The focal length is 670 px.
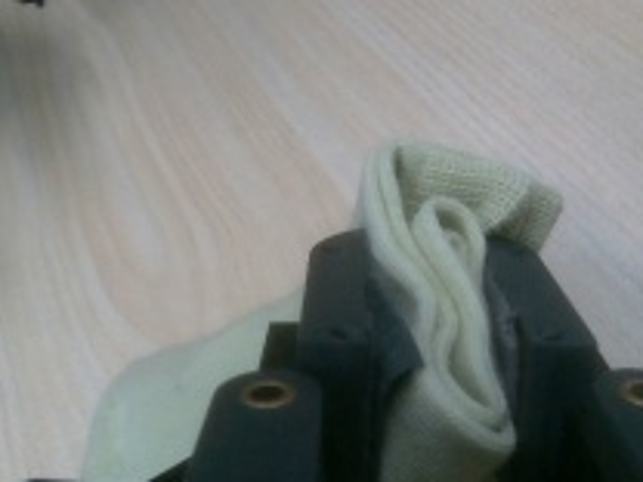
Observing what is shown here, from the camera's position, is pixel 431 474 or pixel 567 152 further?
pixel 567 152

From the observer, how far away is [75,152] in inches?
7.86

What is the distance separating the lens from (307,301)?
0.08 meters

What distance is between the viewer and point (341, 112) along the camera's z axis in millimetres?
168

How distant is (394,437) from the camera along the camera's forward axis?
7.7 centimetres

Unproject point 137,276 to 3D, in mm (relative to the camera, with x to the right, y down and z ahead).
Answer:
(-45, 9, 167)

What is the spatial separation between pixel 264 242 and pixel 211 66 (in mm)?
66

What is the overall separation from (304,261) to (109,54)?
11.3 centimetres

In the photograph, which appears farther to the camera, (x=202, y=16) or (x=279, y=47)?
(x=202, y=16)

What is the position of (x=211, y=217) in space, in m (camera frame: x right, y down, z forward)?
(-0.027, -0.006, 0.167)

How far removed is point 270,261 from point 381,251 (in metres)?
0.07

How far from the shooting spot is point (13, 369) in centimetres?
16.7

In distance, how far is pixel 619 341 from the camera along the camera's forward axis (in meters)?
0.12

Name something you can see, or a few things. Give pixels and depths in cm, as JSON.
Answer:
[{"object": "cloth", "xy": [459, 199], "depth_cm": 10.4}]

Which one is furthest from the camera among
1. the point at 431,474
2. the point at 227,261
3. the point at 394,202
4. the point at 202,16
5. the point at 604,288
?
the point at 202,16

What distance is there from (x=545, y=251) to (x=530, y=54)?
0.171ft

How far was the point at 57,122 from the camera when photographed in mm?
210

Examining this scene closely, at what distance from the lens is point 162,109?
194 mm
